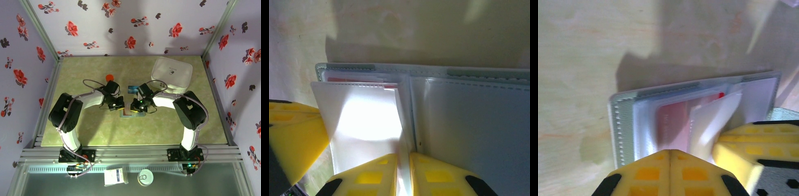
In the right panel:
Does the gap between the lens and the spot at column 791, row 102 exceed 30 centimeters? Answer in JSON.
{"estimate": false}
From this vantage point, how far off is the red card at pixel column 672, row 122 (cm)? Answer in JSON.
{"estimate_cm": 9.6}
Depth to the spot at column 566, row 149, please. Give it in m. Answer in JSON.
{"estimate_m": 0.079}
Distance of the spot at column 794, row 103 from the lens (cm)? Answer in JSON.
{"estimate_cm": 20.3}
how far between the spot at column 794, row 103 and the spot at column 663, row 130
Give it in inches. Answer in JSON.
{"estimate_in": 7.8}
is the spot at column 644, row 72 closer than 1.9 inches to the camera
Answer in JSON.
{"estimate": false}
